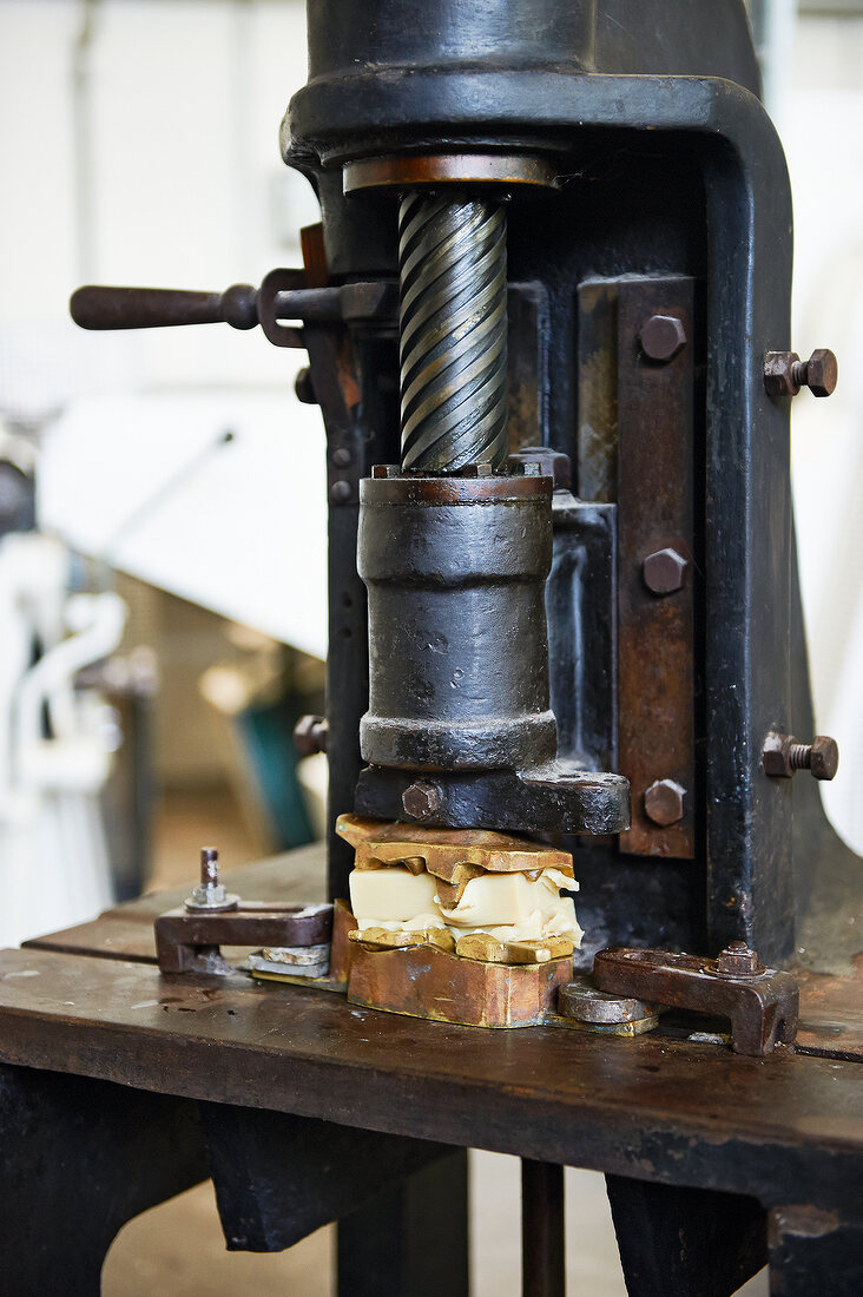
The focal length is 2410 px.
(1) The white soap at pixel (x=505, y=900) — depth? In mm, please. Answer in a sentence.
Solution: Seen from the camera, the white soap at pixel (x=505, y=900) lies at a depth of 1243 mm.
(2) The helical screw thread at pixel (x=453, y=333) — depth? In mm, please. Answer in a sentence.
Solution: Seen from the camera, the helical screw thread at pixel (x=453, y=333) lies at a depth of 1244 mm.
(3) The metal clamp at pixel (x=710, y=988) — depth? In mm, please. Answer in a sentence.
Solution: Seen from the camera, the metal clamp at pixel (x=710, y=988) lies at a depth of 1200 mm.
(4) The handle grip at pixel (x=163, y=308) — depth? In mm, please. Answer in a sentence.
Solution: Seen from the camera, the handle grip at pixel (x=163, y=308) lies at a depth of 1371 mm.
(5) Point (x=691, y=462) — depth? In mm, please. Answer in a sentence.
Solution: Seen from the camera, point (x=691, y=462) lies at a depth of 1292 mm.
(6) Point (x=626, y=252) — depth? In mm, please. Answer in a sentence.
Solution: Seen from the camera, point (x=626, y=252) lies at a depth of 1314 mm.
